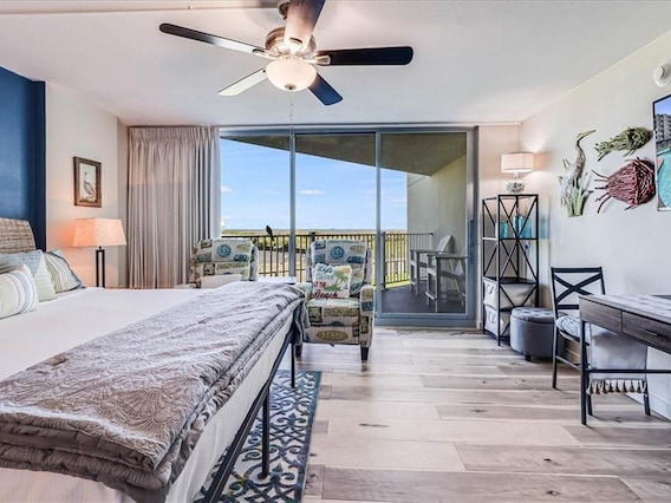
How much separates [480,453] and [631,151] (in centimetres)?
248

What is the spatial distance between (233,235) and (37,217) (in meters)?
2.20

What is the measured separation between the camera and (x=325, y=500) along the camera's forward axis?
1706 mm

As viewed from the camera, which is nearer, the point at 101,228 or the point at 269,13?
the point at 269,13

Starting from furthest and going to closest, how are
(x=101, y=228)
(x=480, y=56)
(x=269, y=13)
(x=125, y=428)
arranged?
(x=101, y=228) → (x=480, y=56) → (x=269, y=13) → (x=125, y=428)

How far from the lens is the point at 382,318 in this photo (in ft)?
16.0

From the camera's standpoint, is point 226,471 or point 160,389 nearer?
point 160,389

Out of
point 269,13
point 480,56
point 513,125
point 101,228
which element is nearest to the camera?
point 269,13

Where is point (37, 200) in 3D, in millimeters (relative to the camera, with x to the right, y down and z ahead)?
(-2744, -473, 3339)

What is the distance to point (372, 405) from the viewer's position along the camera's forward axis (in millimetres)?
2630

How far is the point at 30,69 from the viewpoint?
3.02m

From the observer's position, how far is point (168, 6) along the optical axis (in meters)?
2.18

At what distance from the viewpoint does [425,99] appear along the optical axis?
12.5 feet

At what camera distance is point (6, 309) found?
6.43 ft

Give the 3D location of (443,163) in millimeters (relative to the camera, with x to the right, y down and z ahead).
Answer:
(1432, -1170, 4986)

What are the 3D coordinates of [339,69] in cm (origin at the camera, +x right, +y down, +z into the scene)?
(3, -149, 303)

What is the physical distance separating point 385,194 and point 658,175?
2.79 metres

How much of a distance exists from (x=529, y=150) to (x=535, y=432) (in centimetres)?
330

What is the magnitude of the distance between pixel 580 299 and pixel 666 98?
4.69 feet

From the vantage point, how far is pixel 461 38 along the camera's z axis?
259 cm

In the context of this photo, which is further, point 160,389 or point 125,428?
point 160,389

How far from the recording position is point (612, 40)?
8.76ft

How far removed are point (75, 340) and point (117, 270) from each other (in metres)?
3.24
